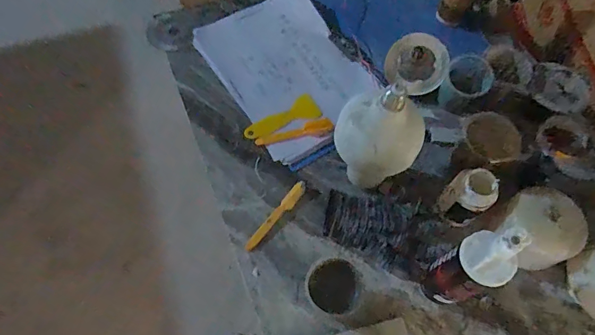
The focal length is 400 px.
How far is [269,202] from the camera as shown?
57.9 centimetres

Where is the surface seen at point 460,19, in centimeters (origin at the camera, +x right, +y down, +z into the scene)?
(29.2, -26.4, 71.2)

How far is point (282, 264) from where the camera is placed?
0.541m

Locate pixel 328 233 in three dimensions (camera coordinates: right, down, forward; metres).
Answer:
(0.043, 0.092, 0.556)

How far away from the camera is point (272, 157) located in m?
0.606

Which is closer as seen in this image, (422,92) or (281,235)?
(281,235)

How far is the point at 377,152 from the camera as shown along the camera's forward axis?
479 mm

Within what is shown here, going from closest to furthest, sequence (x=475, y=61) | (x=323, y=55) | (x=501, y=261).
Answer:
(x=501, y=261), (x=475, y=61), (x=323, y=55)

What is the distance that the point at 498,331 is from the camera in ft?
1.650

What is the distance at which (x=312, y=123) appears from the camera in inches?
24.77

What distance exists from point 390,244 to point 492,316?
0.507 feet

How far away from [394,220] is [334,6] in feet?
1.408

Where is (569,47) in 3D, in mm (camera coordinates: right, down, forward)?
(494, -219, 723)

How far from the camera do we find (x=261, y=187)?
1.926 feet

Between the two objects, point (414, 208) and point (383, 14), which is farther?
point (383, 14)

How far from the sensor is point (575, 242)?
478mm

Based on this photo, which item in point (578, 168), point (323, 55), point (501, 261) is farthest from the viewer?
point (323, 55)

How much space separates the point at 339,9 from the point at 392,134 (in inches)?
14.64

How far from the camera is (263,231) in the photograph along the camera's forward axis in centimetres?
55.6

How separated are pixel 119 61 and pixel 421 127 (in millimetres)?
1676

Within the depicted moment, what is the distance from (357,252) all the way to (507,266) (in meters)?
0.194

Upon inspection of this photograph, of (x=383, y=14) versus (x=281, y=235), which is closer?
(x=281, y=235)

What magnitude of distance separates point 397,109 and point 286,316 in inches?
11.44
